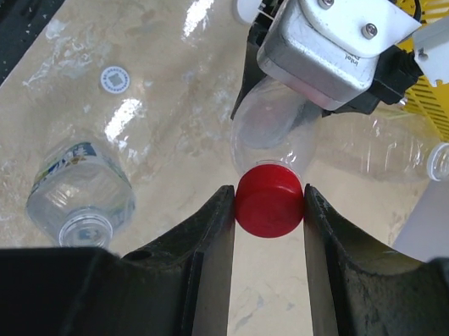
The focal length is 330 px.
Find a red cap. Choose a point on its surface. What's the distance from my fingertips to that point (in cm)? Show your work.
Where the fingertips would meet: at (269, 193), depth: about 14.9 cm
Red cap: at (268, 195), depth: about 13.7 cm
Ahead = object depth - fingertip depth = 13.7 - 14.9 = -1.2 cm
Right of the fingertips: about 0.0 cm
Down from the fingertips: about -0.1 cm
Total distance = sqrt(ahead^2 + right^2 + down^2) = sqrt((-1.2)^2 + 0.0^2 + (-0.1)^2) = 1.2 cm
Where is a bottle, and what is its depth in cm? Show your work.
Position in the image: (379, 147)
Edge pixels: (388, 181), (393, 112)
Apparent span = sqrt((393 - 388)^2 + (181 - 112)^2) = 69 px
Physical span: about 7.9 cm
Depth = focal length * physical span / apparent span = 330 * 7.9 / 69 = 37.8 cm
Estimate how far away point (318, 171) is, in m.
0.553
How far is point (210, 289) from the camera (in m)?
0.087
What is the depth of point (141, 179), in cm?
40.6
